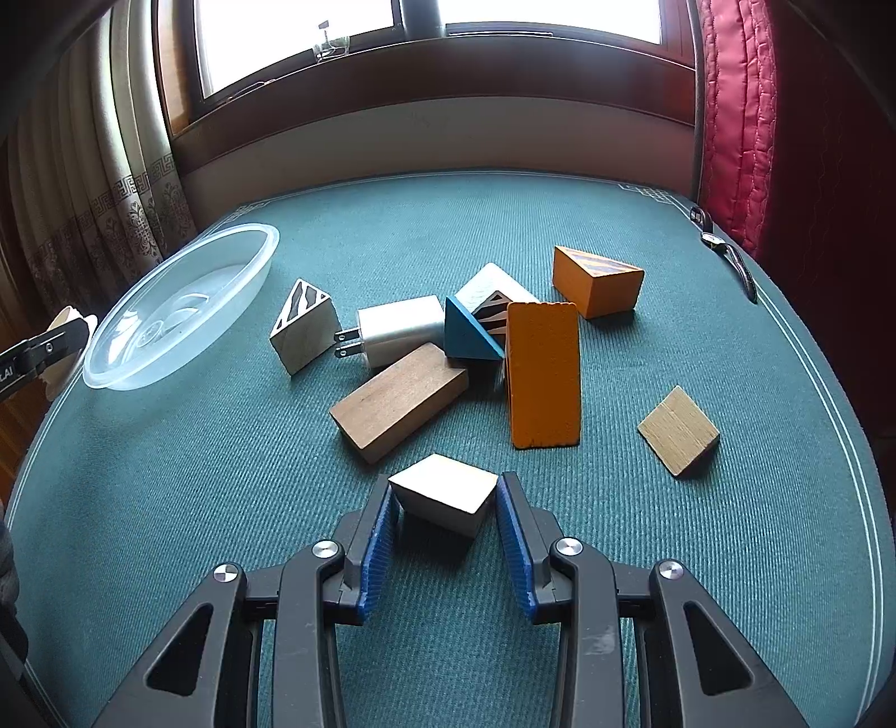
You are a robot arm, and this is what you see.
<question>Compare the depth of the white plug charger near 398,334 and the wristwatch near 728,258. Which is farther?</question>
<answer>the wristwatch</answer>
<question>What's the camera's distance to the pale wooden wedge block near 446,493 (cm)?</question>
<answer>about 10.7 cm</answer>
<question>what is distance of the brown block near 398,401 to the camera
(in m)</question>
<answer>about 0.141 m</answer>
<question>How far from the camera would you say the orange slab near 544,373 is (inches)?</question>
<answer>about 5.2 in</answer>
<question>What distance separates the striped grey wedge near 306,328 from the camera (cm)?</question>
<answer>about 16.8 cm</answer>
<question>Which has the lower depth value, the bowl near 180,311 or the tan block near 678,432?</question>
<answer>the tan block</answer>
